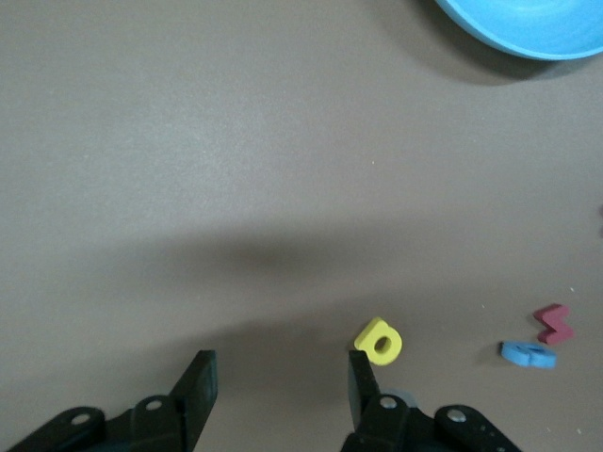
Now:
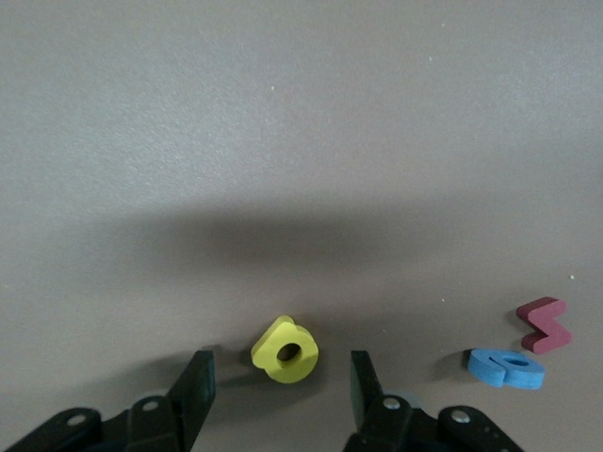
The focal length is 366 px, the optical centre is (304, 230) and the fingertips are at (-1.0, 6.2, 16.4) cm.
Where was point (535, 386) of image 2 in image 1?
[551, 366]
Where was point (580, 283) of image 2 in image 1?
[579, 294]
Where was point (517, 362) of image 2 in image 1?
[537, 350]
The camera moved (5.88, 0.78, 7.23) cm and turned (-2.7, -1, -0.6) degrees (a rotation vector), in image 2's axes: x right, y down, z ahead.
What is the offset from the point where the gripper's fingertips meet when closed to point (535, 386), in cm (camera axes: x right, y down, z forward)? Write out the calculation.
In image 1: (551, 366)
Lens distortion: small
With the camera's turn undone = (551, 366) rotated by (2.7, 1, 0.6) degrees = (555, 351)
Parallax in y = 351 - 386 = -35 px
Pixels from centre = 351 - 230 = 121 px
Depth = (focal length · move down - pixels from centre · move ahead) / parallax = (366 · 0.78 - 121 · 7.23) / (-35) = (285.48 - 874.83) / (-35) = -589.35 / (-35) = 16.8 cm
Right of the camera ≈ 10.7 cm
Down from the camera ≈ 7.3 cm
Offset = (right, down, depth) - fingertips = (10.7, 7.3, 16.8) - (-1.0, 6.2, 16.4) = (11.7, 1.1, 0.4) cm
Is that point where the fingertips would close? no
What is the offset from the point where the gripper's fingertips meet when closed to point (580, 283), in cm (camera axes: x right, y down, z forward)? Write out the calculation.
In image 1: (579, 294)
Lens distortion: small
With the camera's turn undone = (579, 294) rotated by (2.7, 1, 0.6) degrees = (586, 280)
Parallax in x = 586 - 580 = 6 px, too small to triangulate
Depth ≈ 18.9 cm
Right of the camera ≈ 14.4 cm
Down from the camera ≈ 2.8 cm
Offset = (right, down, depth) - fingertips = (14.4, 2.8, 18.9) - (-1.0, 6.2, 16.4) = (15.4, -3.4, 2.5) cm
Is that point where the fingertips would close? no
